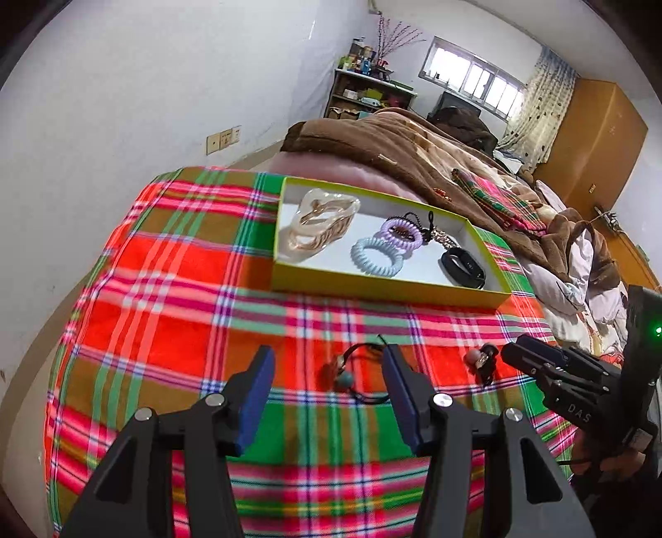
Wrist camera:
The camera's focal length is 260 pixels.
farther item, pixel (x=159, y=329) vs pixel (x=404, y=227) - Pixel (x=404, y=227)
farther from viewpoint pixel (x=278, y=86) vs pixel (x=388, y=100) - Pixel (x=388, y=100)
measured depth of pixel (x=147, y=381) - 13 centimeters
depth reading for pixel (x=315, y=411) - 16 centimeters
pixel (x=223, y=255) camera depth - 22 centimeters
spatial distance pixel (x=404, y=227) to pixel (x=223, y=255) - 21 centimeters
